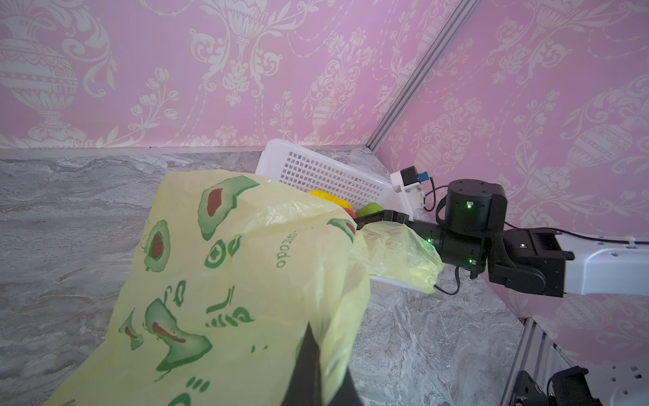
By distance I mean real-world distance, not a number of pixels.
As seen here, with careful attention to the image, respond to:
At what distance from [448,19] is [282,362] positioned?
910mm

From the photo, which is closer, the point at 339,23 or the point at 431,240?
the point at 431,240

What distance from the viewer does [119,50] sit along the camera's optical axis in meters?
0.354

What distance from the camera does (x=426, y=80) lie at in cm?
78.3

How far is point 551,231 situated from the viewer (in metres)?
0.317

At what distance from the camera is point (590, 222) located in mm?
554

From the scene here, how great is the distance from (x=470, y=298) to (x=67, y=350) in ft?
2.508

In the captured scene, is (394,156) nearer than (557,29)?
No

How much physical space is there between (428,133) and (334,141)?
0.332 metres

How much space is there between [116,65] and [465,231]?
58.4 cm

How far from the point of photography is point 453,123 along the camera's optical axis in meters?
0.742

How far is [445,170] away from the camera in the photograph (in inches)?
30.68

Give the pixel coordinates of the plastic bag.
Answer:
(210, 281)

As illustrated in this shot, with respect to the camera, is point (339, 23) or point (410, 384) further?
point (339, 23)

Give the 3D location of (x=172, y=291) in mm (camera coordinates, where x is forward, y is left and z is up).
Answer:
(140, 92, -53)

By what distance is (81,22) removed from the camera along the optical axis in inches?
12.33

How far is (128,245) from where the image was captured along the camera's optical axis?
1.110 ft

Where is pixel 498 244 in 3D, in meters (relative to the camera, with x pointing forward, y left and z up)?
(0.305, -0.237, -0.056)
